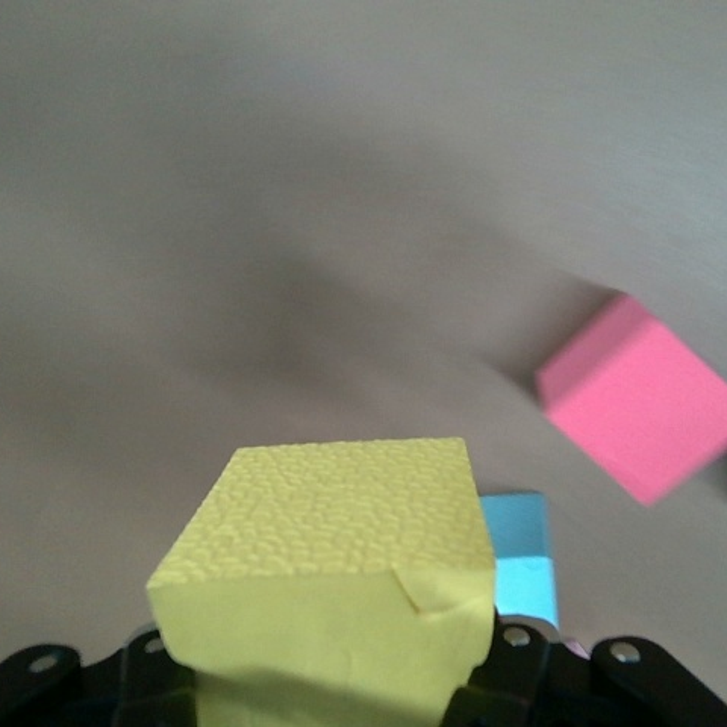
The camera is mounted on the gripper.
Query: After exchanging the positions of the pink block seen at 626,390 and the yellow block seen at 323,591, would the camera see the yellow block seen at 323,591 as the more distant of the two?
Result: Yes
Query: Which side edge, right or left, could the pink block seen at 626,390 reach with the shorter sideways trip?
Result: Right
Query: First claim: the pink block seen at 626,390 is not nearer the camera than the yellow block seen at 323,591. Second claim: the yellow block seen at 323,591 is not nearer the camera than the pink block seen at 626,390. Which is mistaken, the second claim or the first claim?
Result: The second claim
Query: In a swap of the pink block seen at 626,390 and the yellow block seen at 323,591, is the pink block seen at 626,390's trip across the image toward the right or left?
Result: Left
